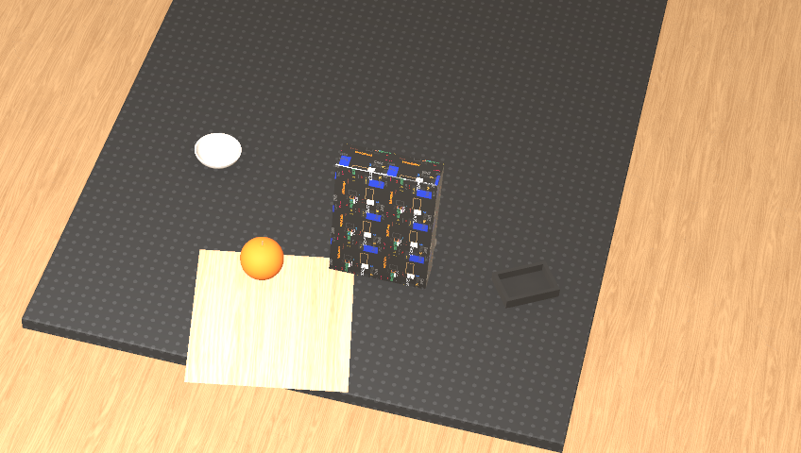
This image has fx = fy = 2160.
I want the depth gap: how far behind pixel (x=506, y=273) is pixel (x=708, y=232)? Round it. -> The difference in camera distance, pixel (x=708, y=232) minus pixel (x=506, y=273), is 4 ft.
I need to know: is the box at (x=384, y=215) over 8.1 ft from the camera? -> Yep.
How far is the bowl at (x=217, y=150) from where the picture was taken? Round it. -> Relative to the camera, the bowl at (x=217, y=150) sits at a depth of 14 ft.
